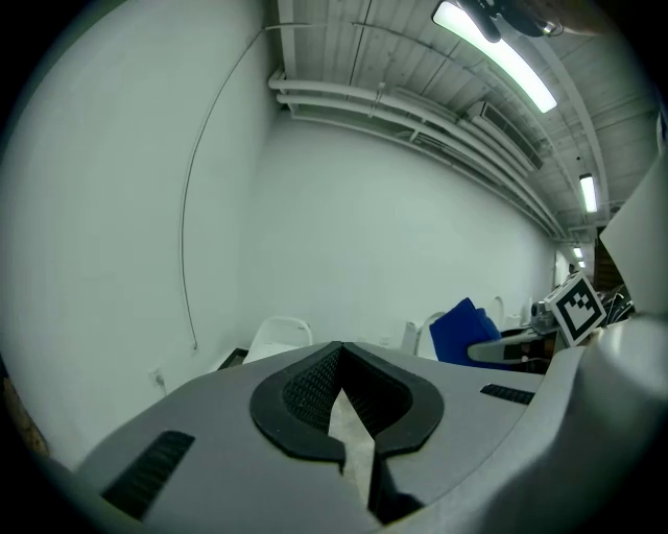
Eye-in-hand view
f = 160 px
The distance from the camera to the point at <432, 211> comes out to 1.56 metres.
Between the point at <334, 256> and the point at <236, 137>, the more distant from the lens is the point at <334, 256>.
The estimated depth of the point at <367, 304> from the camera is 1.51 metres.
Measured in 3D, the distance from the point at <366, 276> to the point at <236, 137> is 1.61 metres.
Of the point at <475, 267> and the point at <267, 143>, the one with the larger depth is the point at <475, 267>.
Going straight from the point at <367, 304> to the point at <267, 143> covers 1.98 metres.
